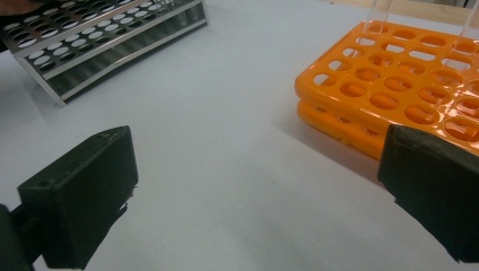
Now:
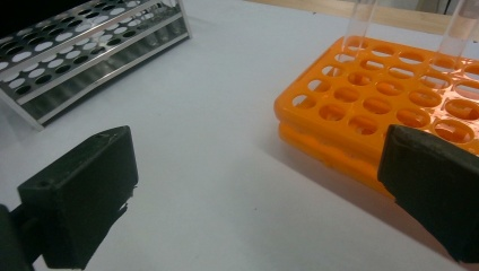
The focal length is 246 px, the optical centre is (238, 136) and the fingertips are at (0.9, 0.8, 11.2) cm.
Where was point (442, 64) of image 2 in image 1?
[463, 48]
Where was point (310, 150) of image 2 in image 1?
[328, 128]
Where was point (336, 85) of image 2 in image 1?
[356, 65]
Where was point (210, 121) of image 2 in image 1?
[229, 101]
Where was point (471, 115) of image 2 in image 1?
out of view
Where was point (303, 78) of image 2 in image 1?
[324, 58]
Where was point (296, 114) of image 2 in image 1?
[317, 91]
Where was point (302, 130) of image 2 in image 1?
[322, 107]
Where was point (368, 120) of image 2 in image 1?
[390, 96]
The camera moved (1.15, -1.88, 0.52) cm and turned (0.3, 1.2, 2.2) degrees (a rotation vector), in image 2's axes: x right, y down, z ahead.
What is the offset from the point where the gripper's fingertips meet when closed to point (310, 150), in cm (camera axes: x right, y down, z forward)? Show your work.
In image 1: (328, 128)
Lens distortion: small
Without the rotation = (328, 128) rotated by (-0.3, -1.2, -2.2) degrees = (322, 126)
Disparity in y = 126 - 150 = -24 px
Pixels from centre = 126 - 136 = -10 px
Depth = (focal length * move down - pixels from centre * move ahead) / disparity = (246 * (-1.88) - (-10) * 0.52) / (-24) = (-462.48 - (-5.2)) / (-24) = -457.28 / (-24) = 19.1 cm
Right of the camera = (x - centre x) * depth / focal length = (310 - 238) * 19.1 / 246 = 5.6 cm
Down from the camera = (y - centre y) * depth / focal length = (150 - 136) * 19.1 / 246 = 1.1 cm
Offset = (right, down, depth) - fingertips = (5.6, 1.1, 19.1) - (0.9, 0.8, 11.2) = (4.7, 0.3, 7.9) cm
Is that point where the fingertips would close? no
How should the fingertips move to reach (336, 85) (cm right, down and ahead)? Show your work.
In image 1: (356, 65)
Lens distortion: small
Without the rotation = (356, 65) rotated by (-0.3, -1.2, -2.2) degrees = (347, 63)
Disparity in y = 63 - 85 = -22 px
Pixels from centre = 63 - 136 = -73 px
Depth = (focal length * move down - pixels from centre * move ahead) / disparity = (246 * (-1.88) - (-73) * 0.52) / (-22) = (-462.48 - (-37.96)) / (-22) = -424.52 / (-22) = 19.3 cm
Right of the camera = (x - centre x) * depth / focal length = (336 - 238) * 19.3 / 246 = 7.7 cm
Down from the camera = (y - centre y) * depth / focal length = (85 - 136) * 19.3 / 246 = -4.0 cm
Offset = (right, down, depth) - fingertips = (7.7, -4.0, 19.3) - (0.9, 0.8, 11.2) = (6.8, -4.8, 8.1) cm
Is that point where the fingertips would close? no
